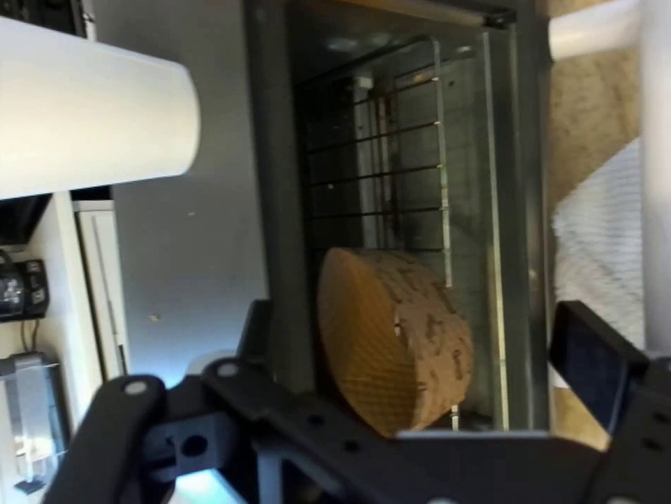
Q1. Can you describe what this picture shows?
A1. A view from above black gripper parts looks into a dark metal compartment holding a wire rack and a round brown item with printed paper-like sides.

Q2. Quick one: depth of point (x=227, y=275)? [centimetres] Round it.
A2. About 23 centimetres

Q3. How far is point (x=31, y=299) from me, looking through this camera? [centimetres] Round it.
A3. About 131 centimetres

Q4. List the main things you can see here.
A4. Wire rack, brown patterned round item, black gripper parts, white cylindrical object, textured white cloth

Q5. How much farther into the scene does point (x=29, y=353) lie than point (x=125, y=228)? [centimetres] Round it.
A5. About 95 centimetres

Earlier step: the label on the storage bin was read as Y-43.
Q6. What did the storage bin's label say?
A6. Y-43

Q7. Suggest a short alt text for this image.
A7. Gripper camera view into a metal compartment

Q8. Is the brown paper baking cup at (x=431, y=337) at a shallower depth than point (x=556, y=468)?
A8. No

